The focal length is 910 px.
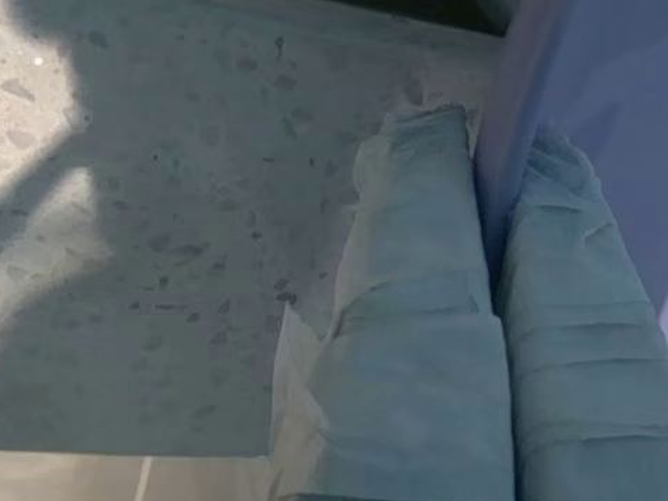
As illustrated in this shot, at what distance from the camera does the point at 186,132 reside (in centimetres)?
16.3

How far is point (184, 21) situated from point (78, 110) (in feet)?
0.08

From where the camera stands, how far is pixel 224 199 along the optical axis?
17.2 cm

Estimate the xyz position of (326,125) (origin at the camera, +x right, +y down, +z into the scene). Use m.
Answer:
(-0.001, -0.023, 0.168)

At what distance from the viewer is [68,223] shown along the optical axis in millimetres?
168

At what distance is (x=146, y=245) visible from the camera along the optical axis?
17.3cm

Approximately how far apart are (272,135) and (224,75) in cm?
1.5

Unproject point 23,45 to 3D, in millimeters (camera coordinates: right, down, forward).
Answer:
(-50, -33, 149)

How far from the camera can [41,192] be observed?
164mm

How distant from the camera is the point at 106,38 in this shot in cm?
15.1

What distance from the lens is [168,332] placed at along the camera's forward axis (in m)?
0.18

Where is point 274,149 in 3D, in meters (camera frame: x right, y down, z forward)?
(-0.011, -0.019, 0.168)

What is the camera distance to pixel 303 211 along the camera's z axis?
17.7 cm

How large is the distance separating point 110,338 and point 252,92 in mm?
58

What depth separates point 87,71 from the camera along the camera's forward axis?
0.15 metres
